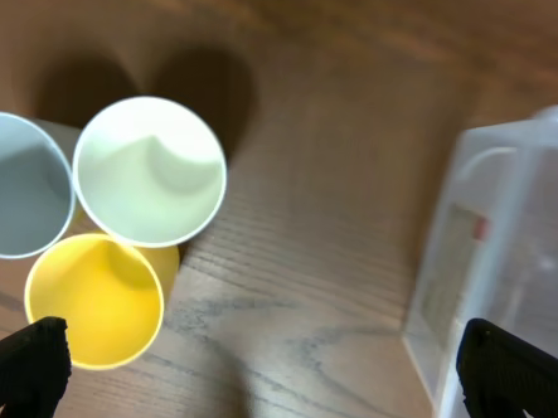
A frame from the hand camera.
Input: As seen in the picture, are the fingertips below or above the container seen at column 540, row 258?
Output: below
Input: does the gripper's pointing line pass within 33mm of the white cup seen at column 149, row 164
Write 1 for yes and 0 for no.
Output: 0
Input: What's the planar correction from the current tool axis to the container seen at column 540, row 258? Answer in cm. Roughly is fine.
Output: 20cm right, then 9cm down
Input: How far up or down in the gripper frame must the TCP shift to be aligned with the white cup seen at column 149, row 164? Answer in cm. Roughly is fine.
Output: 3cm down
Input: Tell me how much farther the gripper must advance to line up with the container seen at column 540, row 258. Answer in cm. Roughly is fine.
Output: 17cm
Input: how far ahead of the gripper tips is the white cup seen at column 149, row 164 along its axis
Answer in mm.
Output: 193mm
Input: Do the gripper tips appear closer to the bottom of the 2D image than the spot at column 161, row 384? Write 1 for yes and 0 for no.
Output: 0
